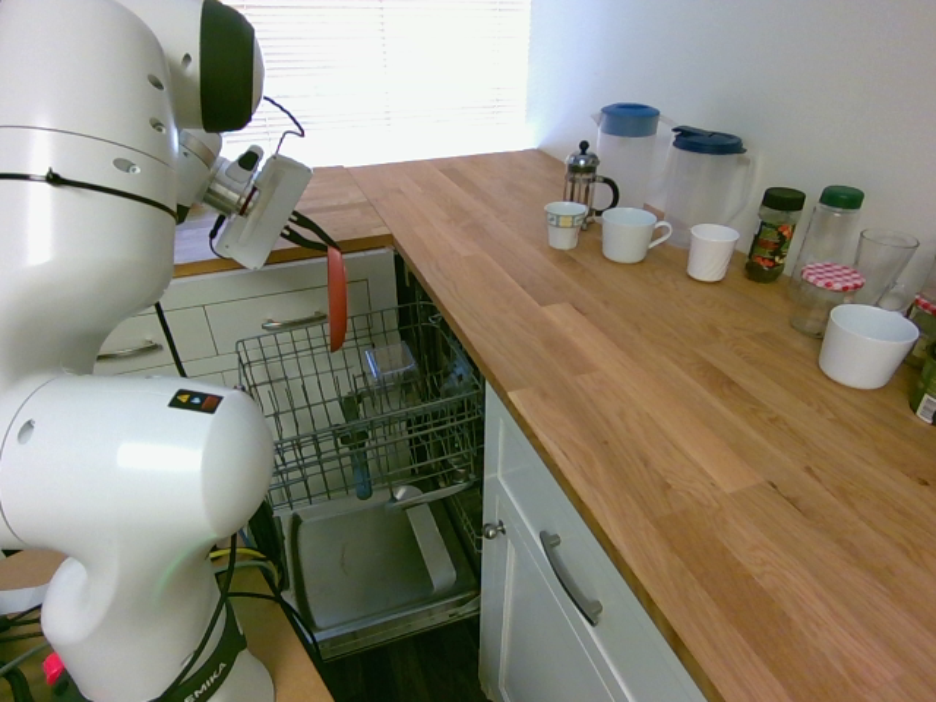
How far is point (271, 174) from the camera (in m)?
0.940
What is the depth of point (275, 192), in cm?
94.8
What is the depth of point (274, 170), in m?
0.940
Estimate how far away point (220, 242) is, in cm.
96.0
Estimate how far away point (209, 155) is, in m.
0.826
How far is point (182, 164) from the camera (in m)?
0.795
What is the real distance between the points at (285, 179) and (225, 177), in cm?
9.2
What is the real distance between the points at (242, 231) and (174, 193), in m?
0.166
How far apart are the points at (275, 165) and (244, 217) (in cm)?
9.8
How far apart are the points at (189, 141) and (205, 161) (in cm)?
3.4
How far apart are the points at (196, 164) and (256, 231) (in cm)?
16.4
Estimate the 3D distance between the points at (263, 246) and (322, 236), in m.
0.099
